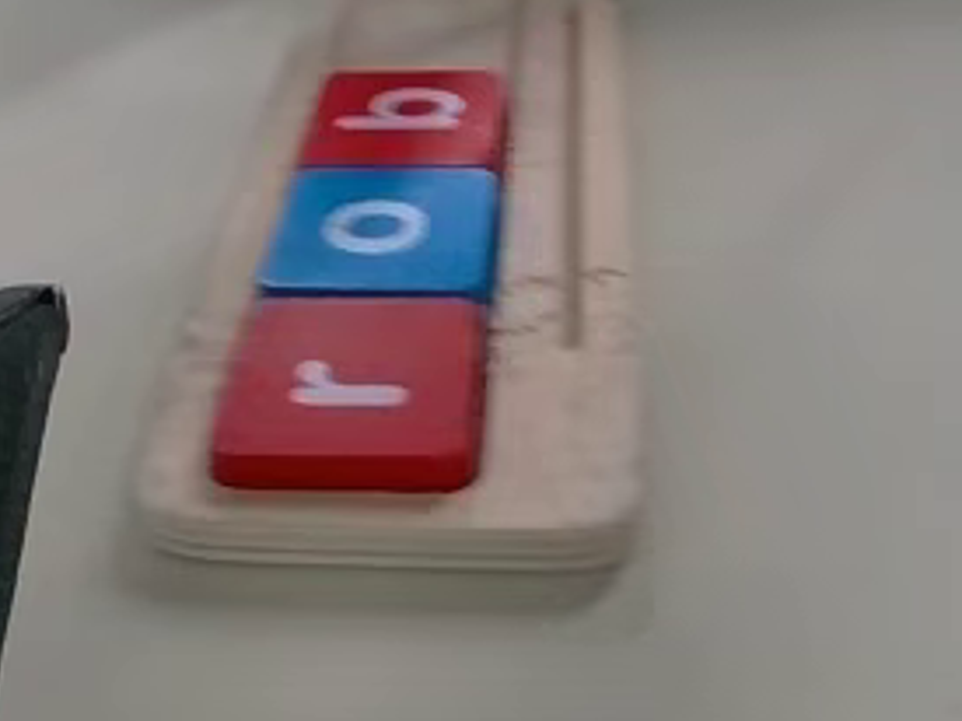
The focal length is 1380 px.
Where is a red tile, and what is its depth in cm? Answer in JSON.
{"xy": [355, 397], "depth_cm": 16.8}
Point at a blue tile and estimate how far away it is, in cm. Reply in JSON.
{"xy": [365, 229], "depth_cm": 19.7}
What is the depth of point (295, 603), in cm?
15.8
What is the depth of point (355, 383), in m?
0.170
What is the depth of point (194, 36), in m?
0.277
